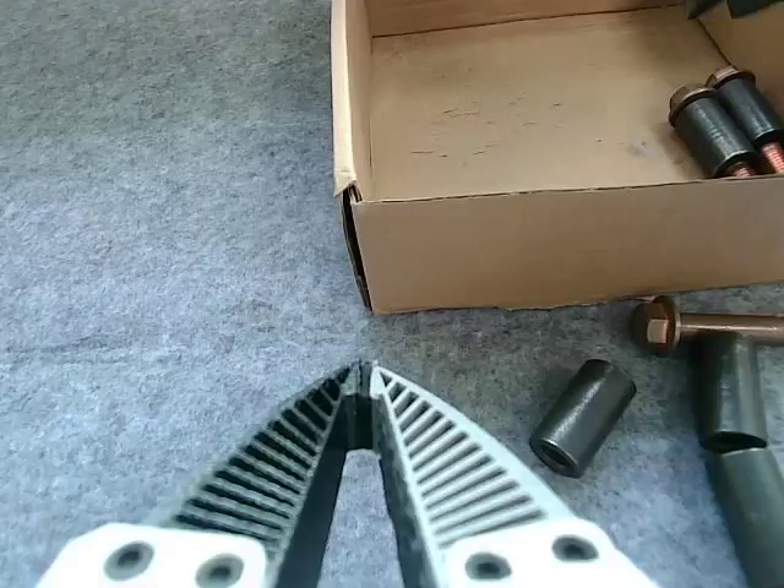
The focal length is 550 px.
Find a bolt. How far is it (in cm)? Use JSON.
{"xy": [711, 324], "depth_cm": 18.6}
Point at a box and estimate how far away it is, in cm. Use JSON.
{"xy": [527, 245], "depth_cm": 17.3}
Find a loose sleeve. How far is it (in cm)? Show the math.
Position in the image: (584, 418)
Opposite edges: (549, 466), (615, 366)
Span in the image = sqrt((615 - 549)^2 + (466 - 366)^2) = 120 px
Physical span: about 3.8 cm
Distance from the camera = focal length * physical span / span in the image = 550 * 3.8 / 120 = 17.4 cm
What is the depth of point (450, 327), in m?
0.203
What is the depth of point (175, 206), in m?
0.244
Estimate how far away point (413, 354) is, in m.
0.197
